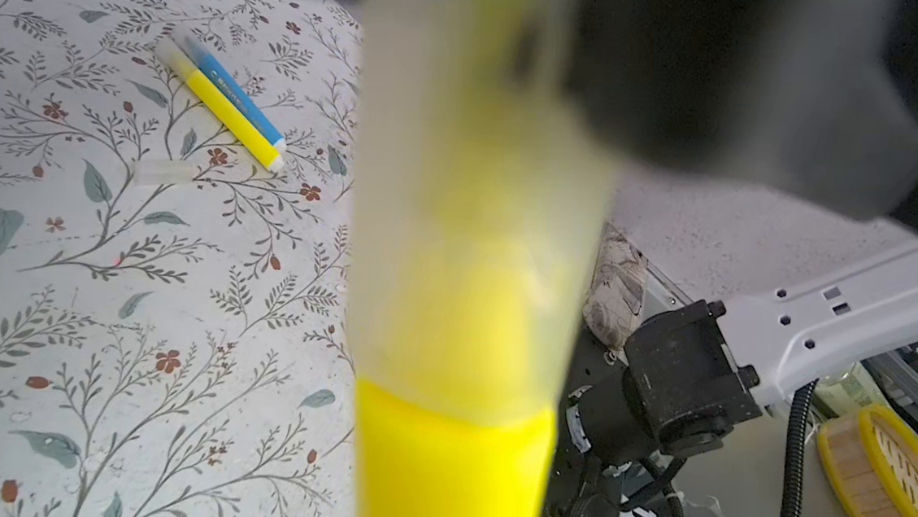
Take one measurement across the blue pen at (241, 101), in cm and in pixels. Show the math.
Real span ~ 13.4 cm
Edge pixels: (176, 28), (283, 149)
Span in the image = sqrt((283 - 176)**2 + (149 - 28)**2) = 162 px
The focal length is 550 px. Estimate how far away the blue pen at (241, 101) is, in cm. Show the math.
Distance = focal length * real span / span in the image = 550 * 13.4 / 162 = 45.5 cm
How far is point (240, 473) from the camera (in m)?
0.295
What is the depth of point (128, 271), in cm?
32.0
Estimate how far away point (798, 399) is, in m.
0.358
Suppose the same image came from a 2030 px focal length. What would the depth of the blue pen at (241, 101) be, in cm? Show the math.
Distance = focal length * real span / span in the image = 2030 * 13.4 / 162 = 167.9 cm
